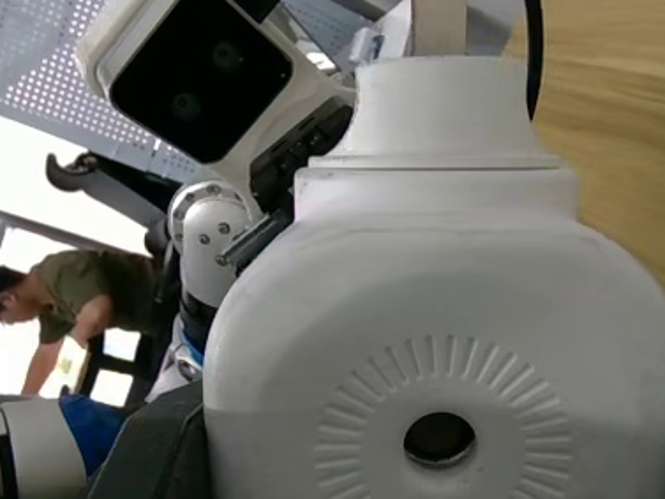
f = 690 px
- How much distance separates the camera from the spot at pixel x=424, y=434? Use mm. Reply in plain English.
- It's roughly 79 mm from the lens.
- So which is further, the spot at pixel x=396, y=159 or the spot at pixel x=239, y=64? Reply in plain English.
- Farther: the spot at pixel x=239, y=64
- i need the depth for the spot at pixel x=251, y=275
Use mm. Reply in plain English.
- 78 mm or so.
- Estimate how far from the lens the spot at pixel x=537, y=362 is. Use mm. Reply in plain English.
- Close to 74 mm.
